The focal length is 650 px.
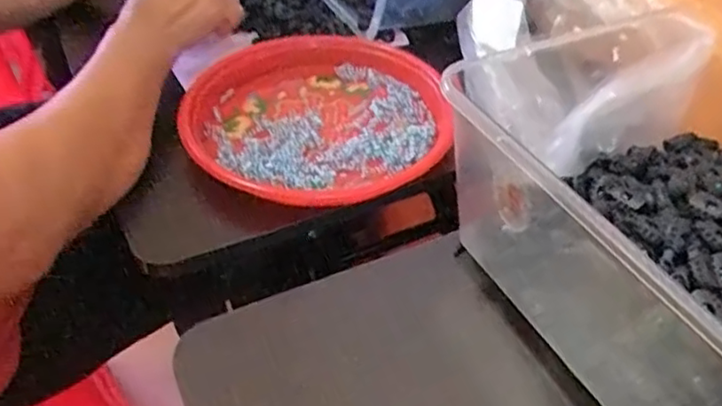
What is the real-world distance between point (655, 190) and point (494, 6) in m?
0.278

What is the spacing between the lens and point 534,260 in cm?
44.6

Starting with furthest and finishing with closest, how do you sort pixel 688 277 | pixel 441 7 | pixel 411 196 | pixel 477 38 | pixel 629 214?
pixel 441 7
pixel 477 38
pixel 411 196
pixel 629 214
pixel 688 277

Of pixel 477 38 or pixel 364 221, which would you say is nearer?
pixel 364 221

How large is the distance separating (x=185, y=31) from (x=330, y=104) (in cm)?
19.1

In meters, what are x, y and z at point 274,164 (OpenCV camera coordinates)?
(-0.073, -0.033, 0.551)

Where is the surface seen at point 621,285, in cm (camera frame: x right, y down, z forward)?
(15.2, 4.8, 38.1)

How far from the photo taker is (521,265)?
1.476 ft

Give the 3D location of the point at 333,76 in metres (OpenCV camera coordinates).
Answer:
(-0.029, -0.134, 0.691)

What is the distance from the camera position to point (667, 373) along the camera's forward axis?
35.7cm

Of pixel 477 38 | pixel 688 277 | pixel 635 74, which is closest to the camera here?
pixel 688 277

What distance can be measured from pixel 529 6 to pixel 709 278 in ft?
1.283

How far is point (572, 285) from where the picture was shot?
410mm

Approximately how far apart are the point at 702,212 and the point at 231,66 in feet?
1.480

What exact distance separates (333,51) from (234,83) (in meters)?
0.110

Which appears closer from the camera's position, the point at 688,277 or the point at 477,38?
the point at 688,277

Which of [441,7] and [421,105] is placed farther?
[441,7]

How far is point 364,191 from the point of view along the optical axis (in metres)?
0.529

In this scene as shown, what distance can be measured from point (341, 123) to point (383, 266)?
18.2 centimetres

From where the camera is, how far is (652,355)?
363 millimetres

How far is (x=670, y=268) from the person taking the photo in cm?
38.5

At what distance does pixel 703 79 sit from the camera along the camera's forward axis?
0.574 m

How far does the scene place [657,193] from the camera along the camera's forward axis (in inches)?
17.57
